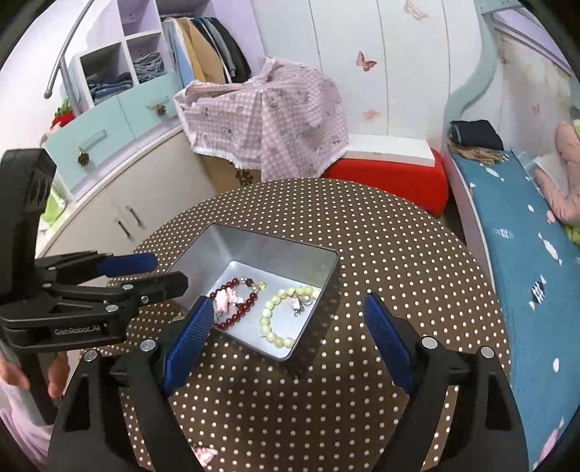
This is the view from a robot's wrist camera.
deeper object, the surface at [346, 136] vs the surface at [356, 332]: surface at [346, 136]
closer to viewer the surface at [364, 101] vs the surface at [426, 176]: surface at [426, 176]
the surface at [471, 221] vs the surface at [162, 163] nearer: surface at [471, 221]
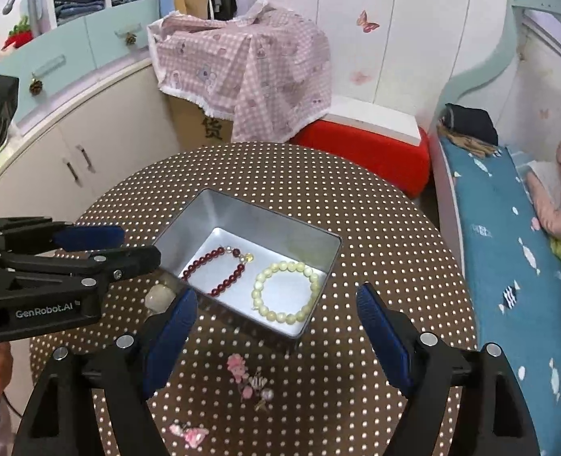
deeper object, the surface at [390, 247] vs the surface at [190, 102]: surface at [190, 102]
closer to viewer the surface at [237, 394] vs the surface at [367, 326]: surface at [367, 326]
the surface at [297, 360] vs the surface at [402, 62] nearer: surface at [297, 360]
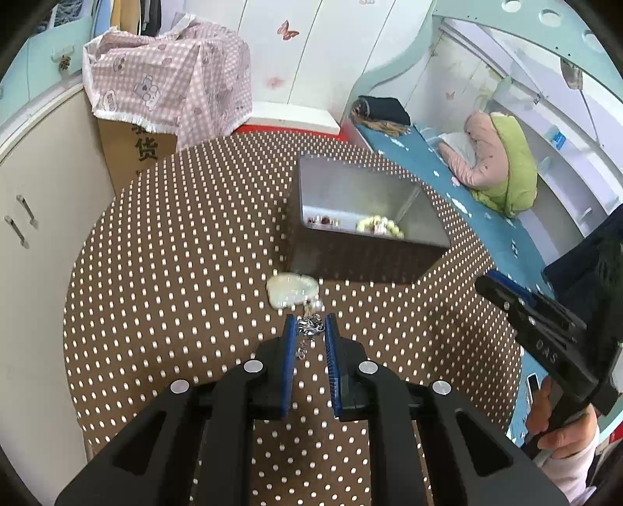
deeper object, the surface at [340, 390] vs the surface at [276, 443]: surface at [276, 443]
closer to viewer the surface at [287, 134] vs the surface at [263, 266]: surface at [263, 266]
the surface at [453, 275] vs the surface at [213, 225] nearer: surface at [213, 225]
